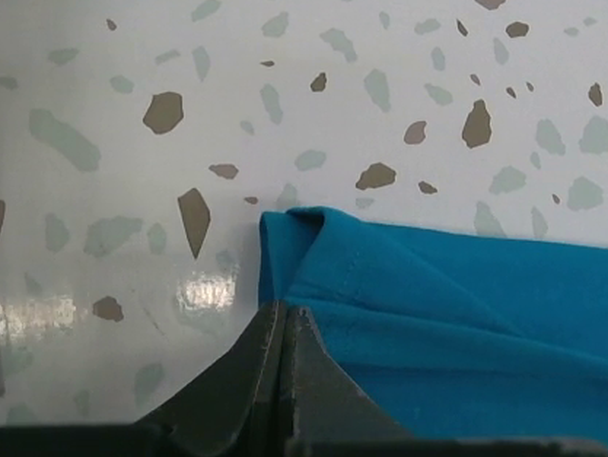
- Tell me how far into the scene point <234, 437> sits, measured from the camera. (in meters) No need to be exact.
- Estimated at 0.07 meters.
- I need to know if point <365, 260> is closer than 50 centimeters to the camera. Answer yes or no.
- Yes.
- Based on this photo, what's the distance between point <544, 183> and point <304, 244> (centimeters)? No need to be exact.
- About 12 centimeters.
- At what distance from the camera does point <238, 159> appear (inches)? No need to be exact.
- 9 inches from the camera.
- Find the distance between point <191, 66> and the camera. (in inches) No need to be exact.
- That's 9 inches.
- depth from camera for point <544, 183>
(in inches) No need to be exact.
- I'd estimate 10 inches.
